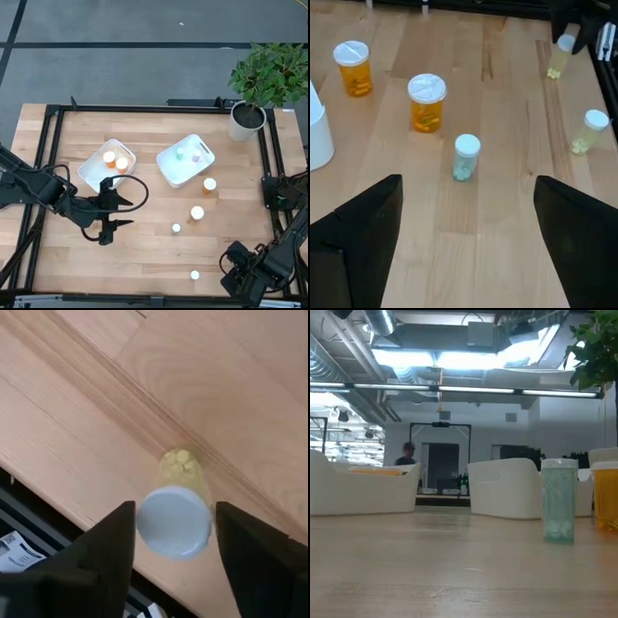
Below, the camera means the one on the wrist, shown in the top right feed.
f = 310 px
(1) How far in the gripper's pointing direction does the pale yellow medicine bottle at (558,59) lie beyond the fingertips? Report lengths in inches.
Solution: 15.2 inches
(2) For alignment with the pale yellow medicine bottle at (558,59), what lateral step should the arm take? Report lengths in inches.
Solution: right 6.6 inches
